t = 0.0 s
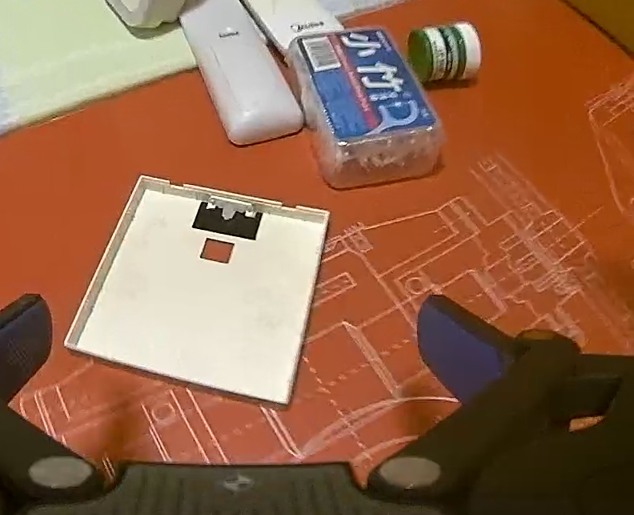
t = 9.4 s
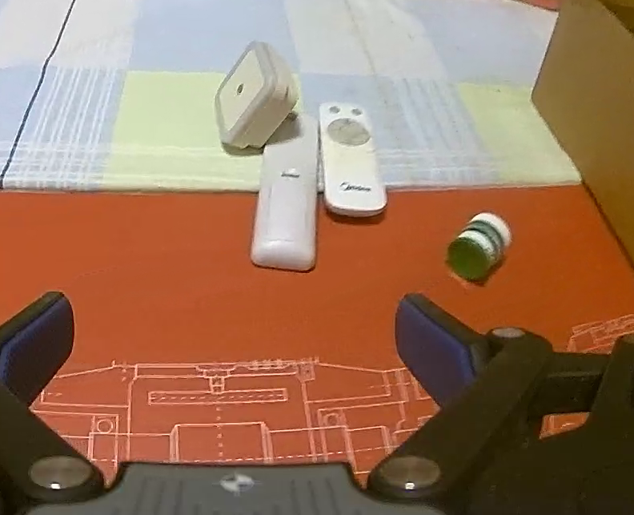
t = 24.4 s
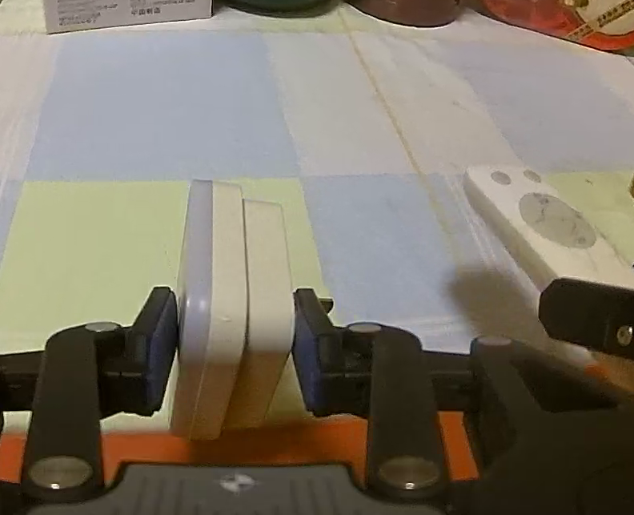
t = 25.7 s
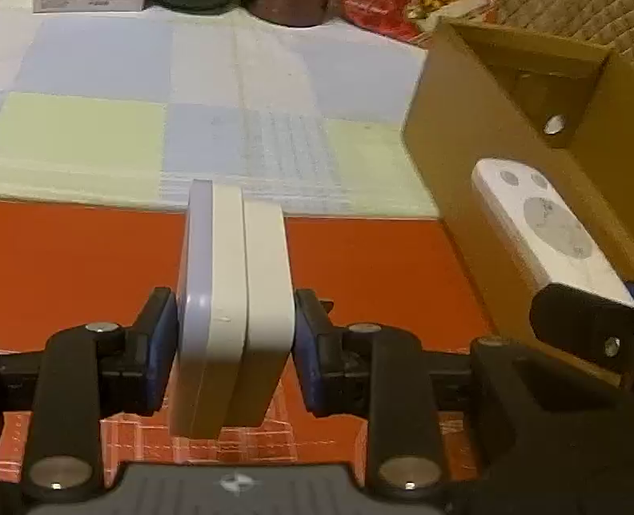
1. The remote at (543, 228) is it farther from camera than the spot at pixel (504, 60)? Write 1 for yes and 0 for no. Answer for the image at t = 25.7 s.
0
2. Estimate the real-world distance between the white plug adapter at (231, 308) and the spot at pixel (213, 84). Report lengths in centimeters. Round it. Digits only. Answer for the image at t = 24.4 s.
27
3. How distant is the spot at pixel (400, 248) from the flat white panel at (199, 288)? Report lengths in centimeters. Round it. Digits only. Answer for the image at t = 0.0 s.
9
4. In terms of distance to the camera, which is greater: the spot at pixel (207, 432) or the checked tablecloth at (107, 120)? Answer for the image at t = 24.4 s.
checked tablecloth at (107, 120)
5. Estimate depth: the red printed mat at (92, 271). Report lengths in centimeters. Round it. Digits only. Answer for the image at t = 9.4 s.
34
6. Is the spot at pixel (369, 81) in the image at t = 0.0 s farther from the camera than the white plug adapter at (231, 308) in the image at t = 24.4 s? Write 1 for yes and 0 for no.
1
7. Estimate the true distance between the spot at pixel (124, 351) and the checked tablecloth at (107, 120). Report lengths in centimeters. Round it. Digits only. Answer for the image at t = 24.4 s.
26
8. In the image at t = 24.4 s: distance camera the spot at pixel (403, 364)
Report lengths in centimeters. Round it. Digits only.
10
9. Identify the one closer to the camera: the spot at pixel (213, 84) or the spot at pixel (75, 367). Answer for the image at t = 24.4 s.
spot at pixel (75, 367)
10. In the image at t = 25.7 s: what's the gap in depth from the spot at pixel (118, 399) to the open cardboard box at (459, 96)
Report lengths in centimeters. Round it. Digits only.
35
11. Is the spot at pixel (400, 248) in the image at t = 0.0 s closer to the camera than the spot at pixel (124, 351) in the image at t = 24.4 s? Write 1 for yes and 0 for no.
0
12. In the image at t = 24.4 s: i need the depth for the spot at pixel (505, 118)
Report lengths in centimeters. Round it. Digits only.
40
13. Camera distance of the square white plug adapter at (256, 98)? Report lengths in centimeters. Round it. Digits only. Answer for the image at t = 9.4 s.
39
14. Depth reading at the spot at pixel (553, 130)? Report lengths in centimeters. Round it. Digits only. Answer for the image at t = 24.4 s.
40
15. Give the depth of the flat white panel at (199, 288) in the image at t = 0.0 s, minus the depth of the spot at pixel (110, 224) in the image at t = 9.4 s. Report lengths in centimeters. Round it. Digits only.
-13
